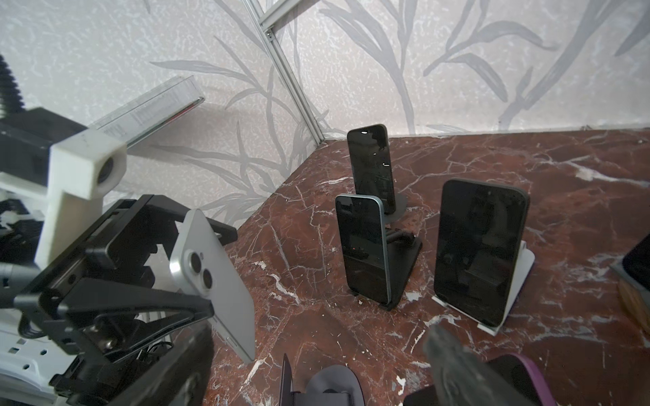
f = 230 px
In this photo, is the gripper on the right or the left side of the grey phone stand seen at (332, 388)?
A. right
B. left
Answer: B. left
To get to the grey phone stand seen at (332, 388), which way along the depth axis does the round stand seen at (403, 202) move, closer to the camera or farther from it?
A. farther
B. closer
Answer: B. closer
Which vertical image direction gets the gripper lined up with the grey phone stand seen at (332, 388)?
A. down
B. up
Answer: A. down
